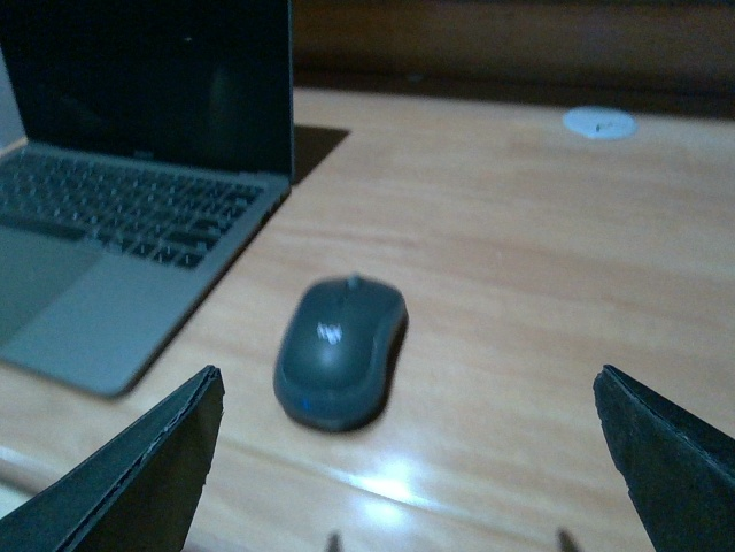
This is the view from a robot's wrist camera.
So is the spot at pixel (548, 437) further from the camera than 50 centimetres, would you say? No
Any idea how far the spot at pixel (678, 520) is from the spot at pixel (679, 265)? 26.6 centimetres
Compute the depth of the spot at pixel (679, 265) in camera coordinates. 29.3 centimetres
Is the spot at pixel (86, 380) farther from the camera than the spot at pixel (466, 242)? No
